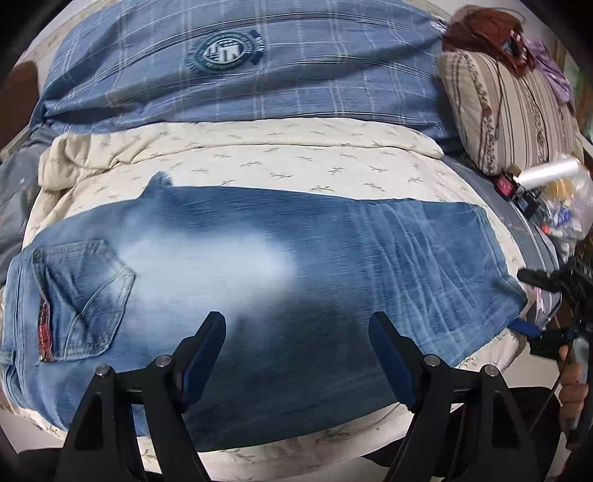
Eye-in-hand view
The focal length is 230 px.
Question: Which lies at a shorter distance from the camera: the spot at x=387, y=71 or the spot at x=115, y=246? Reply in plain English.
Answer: The spot at x=115, y=246 is closest.

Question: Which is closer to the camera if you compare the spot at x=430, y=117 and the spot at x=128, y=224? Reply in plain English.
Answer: Looks like the spot at x=128, y=224.

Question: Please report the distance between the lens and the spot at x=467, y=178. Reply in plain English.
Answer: Close to 0.340 m.

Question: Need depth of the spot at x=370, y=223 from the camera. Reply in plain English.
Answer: It's about 0.200 m away.

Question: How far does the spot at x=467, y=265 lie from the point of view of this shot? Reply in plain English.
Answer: That's 0.197 m.

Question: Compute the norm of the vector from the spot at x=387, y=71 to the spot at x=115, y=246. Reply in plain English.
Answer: ~0.601 m

